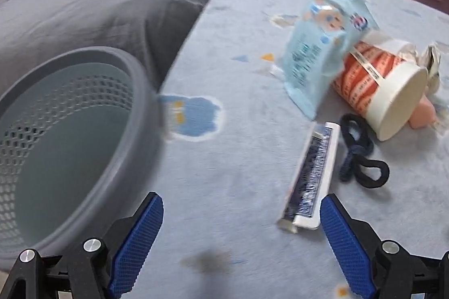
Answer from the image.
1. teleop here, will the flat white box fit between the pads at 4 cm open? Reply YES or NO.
YES
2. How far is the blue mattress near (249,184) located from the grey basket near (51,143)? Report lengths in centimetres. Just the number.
32.0
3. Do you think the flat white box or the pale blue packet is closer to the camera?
flat white box
